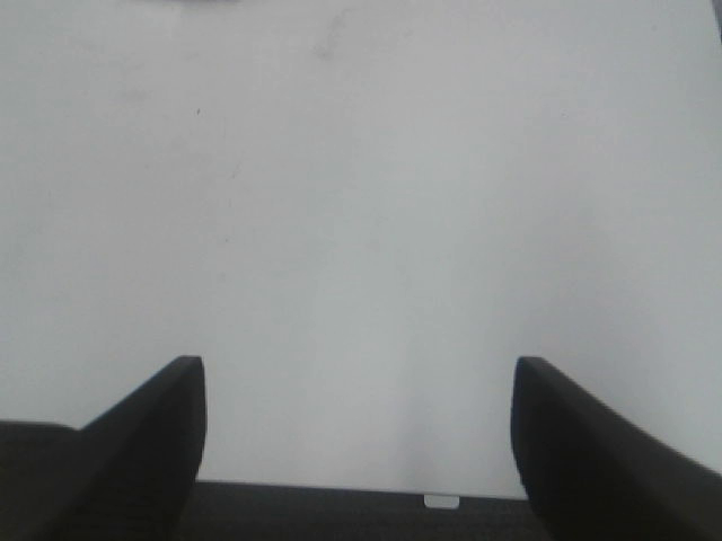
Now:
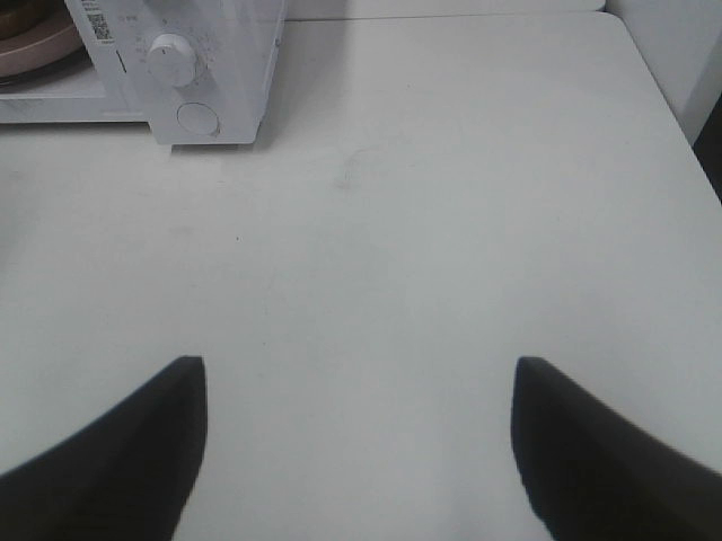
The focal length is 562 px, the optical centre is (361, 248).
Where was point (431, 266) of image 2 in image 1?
[418, 162]
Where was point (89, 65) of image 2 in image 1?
out of view
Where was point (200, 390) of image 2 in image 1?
on the gripper
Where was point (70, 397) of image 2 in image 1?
[10, 282]
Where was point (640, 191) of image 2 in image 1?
[660, 88]
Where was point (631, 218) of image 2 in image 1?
[645, 120]
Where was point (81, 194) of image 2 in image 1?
[14, 38]
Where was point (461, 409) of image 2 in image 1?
[436, 324]
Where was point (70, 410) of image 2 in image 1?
[10, 297]
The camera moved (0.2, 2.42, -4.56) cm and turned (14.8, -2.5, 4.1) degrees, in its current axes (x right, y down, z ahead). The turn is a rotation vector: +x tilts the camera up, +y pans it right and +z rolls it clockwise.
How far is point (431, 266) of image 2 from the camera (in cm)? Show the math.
Match in image 1: (418, 162)
Lens distortion: small
With the camera's turn undone = (418, 162) rotated by (-14.8, 2.5, -4.1) degrees = (441, 303)
Shift in y = 303 - 266 = 37 px
Pixels from centre = 303 - 248 = 55 px
Depth = (focal length × move down - pixels from centre × move ahead) / shift = (562 × 2.42 - 55 × (-4.56)) / 37 = (1360.04 - (-250.8)) / 37 = 1610.84 / 37 = 43.5 cm
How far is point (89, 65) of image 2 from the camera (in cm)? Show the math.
Match in image 1: out of view, so can't triangulate
Estimated depth ≈ 55.8 cm
